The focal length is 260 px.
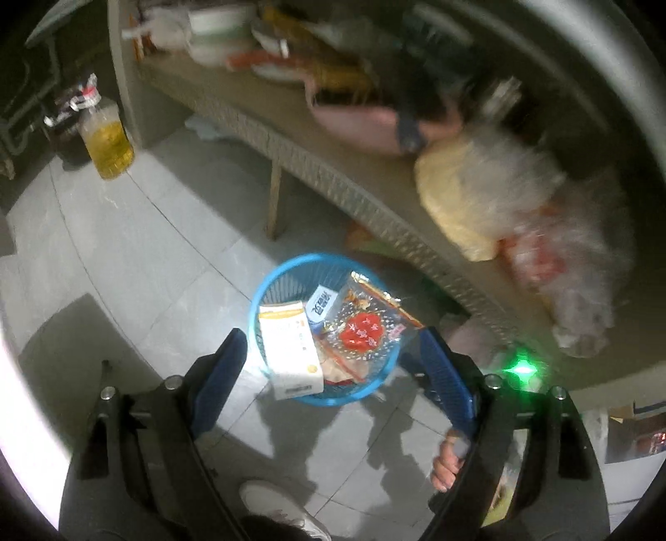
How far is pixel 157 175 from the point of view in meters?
0.647

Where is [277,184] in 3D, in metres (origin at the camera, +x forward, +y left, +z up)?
(0.468, 0.110, 0.156)

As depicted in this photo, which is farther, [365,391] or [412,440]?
[412,440]

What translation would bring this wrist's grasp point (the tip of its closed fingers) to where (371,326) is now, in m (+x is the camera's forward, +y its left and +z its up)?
(0.234, -0.055, -0.055)

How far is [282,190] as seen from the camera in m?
0.488

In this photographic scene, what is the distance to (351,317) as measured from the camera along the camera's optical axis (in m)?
0.365

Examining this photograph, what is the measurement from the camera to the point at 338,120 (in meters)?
0.309

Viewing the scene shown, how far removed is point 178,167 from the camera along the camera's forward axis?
2.228 ft

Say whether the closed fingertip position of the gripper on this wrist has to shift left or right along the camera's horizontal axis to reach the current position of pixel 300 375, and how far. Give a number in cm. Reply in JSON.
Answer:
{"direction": "left", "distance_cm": 4.5}

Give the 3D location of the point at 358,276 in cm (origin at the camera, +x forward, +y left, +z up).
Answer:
(36.7, -3.4, -1.7)

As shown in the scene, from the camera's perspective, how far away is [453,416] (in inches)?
2.78

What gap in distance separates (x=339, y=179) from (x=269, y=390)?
45.5 centimetres

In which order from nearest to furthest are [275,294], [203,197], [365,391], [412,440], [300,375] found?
[300,375]
[365,391]
[275,294]
[412,440]
[203,197]

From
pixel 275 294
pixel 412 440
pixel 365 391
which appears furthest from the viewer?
pixel 412 440

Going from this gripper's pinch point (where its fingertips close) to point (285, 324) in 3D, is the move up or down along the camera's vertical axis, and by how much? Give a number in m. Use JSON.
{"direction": "down", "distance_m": 0.054}

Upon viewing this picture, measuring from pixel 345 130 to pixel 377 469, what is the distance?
27.94 inches

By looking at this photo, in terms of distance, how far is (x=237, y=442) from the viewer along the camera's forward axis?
43.5 cm

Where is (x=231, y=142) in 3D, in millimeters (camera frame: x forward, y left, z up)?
(768, 360, 427)

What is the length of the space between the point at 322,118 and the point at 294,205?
0.405 m

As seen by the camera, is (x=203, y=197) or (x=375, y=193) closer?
(x=375, y=193)

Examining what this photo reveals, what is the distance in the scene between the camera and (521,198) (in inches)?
10.39

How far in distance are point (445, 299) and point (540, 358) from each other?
1.256 feet

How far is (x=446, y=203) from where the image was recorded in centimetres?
31.8

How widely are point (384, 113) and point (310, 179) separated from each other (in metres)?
0.152

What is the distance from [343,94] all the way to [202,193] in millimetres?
602

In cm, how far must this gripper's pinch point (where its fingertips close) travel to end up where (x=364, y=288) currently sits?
23.7

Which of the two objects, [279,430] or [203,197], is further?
[203,197]
